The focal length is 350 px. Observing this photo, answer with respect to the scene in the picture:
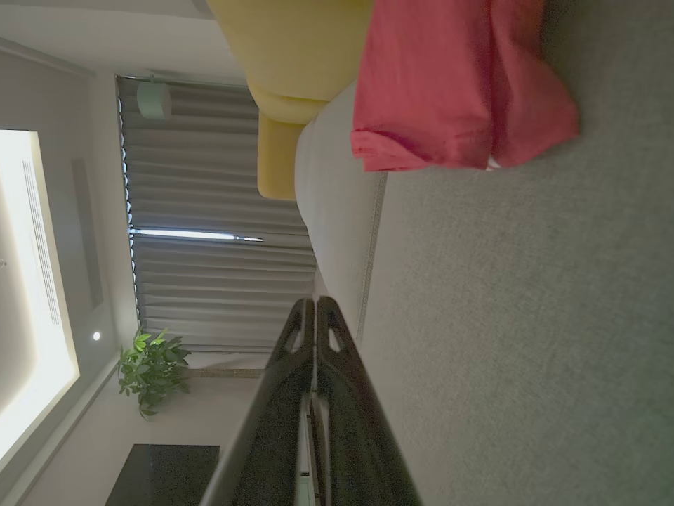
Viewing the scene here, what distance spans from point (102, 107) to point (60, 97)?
1.413ft

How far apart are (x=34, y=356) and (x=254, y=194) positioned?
7.934ft

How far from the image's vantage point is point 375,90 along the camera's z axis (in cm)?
23.2

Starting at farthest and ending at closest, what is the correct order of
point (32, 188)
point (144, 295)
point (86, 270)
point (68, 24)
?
point (144, 295), point (86, 270), point (32, 188), point (68, 24)

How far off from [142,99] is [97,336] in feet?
7.984

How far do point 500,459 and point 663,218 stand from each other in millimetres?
127

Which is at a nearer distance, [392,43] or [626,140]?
[626,140]

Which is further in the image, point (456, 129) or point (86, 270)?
point (86, 270)

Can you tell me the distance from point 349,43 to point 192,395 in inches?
139.98

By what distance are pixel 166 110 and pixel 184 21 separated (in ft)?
4.961

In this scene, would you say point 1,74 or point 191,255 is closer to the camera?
point 1,74

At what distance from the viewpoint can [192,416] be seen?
305.4 centimetres

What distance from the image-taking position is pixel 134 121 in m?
3.272

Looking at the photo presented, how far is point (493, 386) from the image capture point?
177 millimetres

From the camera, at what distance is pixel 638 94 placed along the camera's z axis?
0.125 m

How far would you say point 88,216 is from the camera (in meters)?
3.248

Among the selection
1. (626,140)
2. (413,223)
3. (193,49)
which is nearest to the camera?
(626,140)

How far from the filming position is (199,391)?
3.391 meters

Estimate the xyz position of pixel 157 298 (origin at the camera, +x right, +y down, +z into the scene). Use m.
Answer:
(-2.052, 0.513, 3.790)

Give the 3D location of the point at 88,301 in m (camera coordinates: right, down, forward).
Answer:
(-2.507, 0.486, 3.272)

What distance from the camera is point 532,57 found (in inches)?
5.67

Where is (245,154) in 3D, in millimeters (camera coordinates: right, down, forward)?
(-925, -992, 3509)

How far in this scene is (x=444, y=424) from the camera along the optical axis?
8.41 inches
